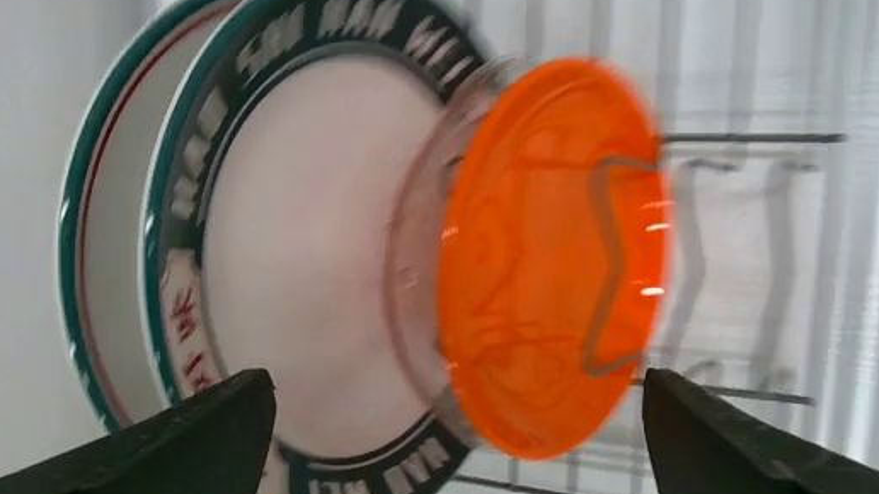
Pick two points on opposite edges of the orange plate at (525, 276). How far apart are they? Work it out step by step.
Real span ≈ 13.9 cm
Edge pixels: (523, 457), (583, 59)
Apparent span = √((583 − 523)² + (457 − 59)²) = 402 px
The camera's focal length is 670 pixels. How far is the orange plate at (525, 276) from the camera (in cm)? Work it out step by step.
Depth = focal length × real span ÷ apparent span = 670 × 13.9 ÷ 402 = 23.2 cm
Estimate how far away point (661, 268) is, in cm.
27.3
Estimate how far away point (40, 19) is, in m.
0.378
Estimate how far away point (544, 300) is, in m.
0.235
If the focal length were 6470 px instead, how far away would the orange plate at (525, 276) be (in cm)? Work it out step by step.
Depth = focal length × real span ÷ apparent span = 6470 × 13.9 ÷ 402 = 223.7 cm
